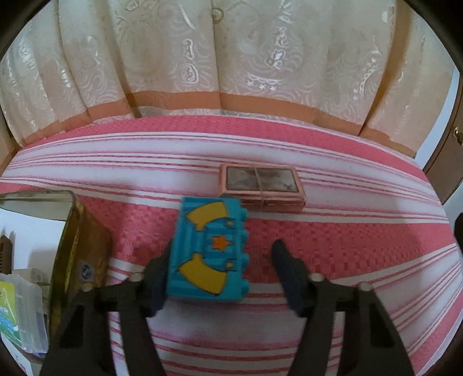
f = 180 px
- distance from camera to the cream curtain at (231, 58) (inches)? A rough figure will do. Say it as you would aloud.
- eight inches
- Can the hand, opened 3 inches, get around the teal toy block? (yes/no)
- yes
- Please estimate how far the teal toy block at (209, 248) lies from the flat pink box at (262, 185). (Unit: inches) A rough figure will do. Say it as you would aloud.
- three inches
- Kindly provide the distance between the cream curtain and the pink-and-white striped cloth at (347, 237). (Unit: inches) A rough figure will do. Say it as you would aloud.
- ten inches
